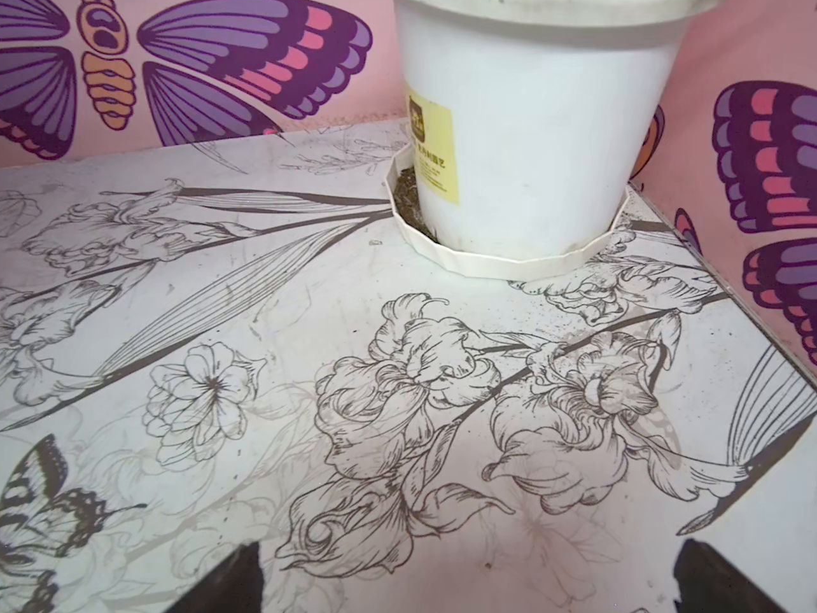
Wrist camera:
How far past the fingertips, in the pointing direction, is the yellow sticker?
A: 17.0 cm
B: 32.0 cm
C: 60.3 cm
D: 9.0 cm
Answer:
A
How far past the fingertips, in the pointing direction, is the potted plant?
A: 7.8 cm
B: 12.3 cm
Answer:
B
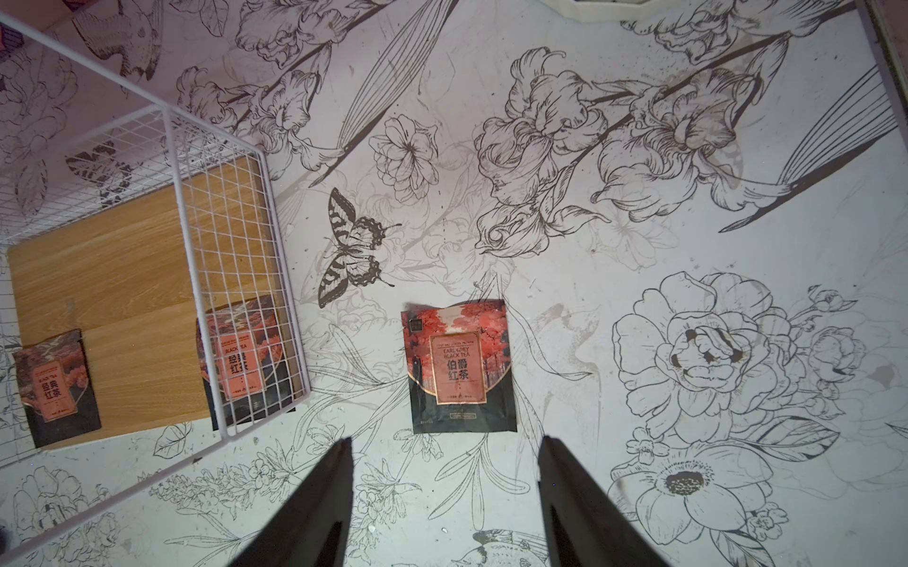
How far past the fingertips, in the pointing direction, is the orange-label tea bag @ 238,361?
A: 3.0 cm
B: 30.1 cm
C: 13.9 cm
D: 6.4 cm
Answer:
C
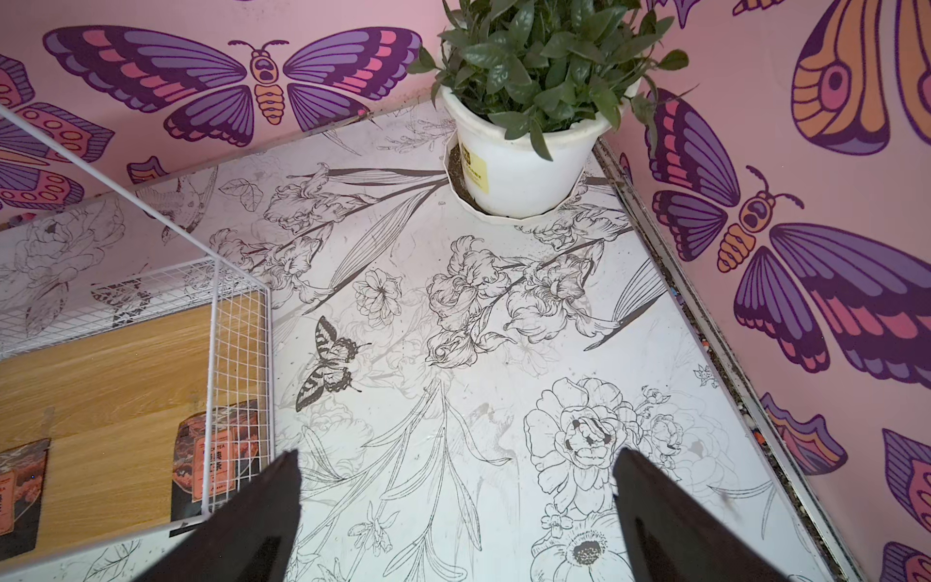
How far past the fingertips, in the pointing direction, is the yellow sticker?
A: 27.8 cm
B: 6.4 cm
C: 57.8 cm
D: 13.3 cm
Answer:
A
